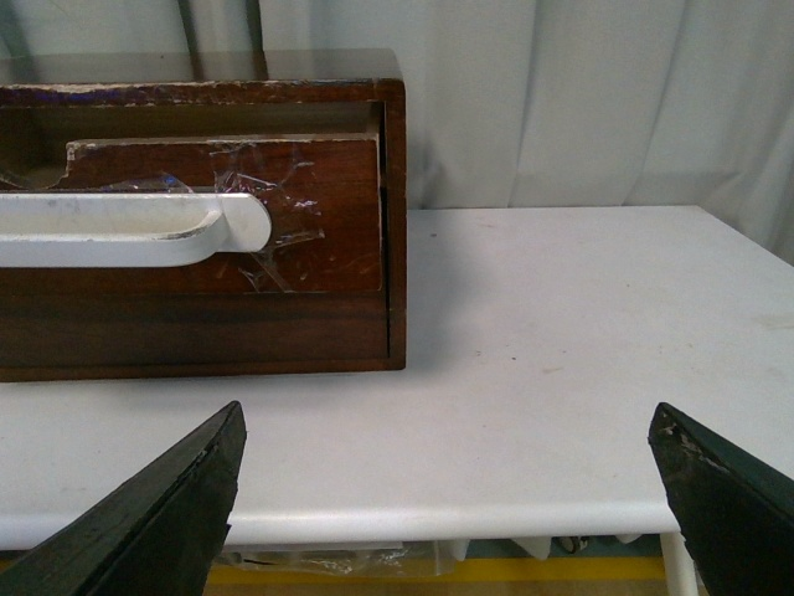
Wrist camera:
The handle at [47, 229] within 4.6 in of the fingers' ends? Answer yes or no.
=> No
